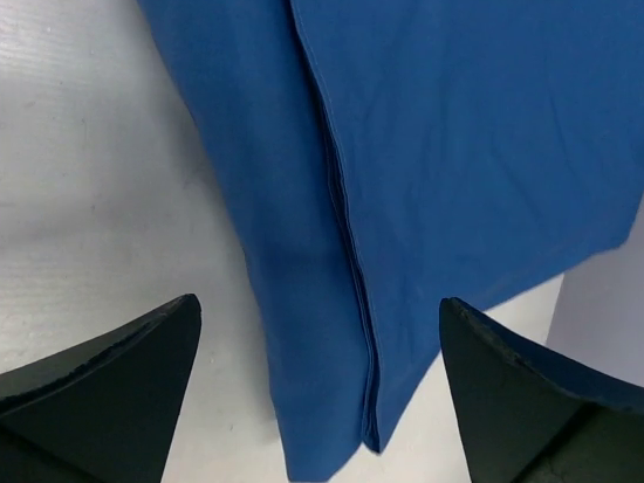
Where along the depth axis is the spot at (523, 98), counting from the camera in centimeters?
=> 27.9 cm.
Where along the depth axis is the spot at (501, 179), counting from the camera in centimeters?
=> 27.9 cm.
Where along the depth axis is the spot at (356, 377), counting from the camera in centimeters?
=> 22.6 cm.
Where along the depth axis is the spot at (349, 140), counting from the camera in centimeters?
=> 19.2 cm.
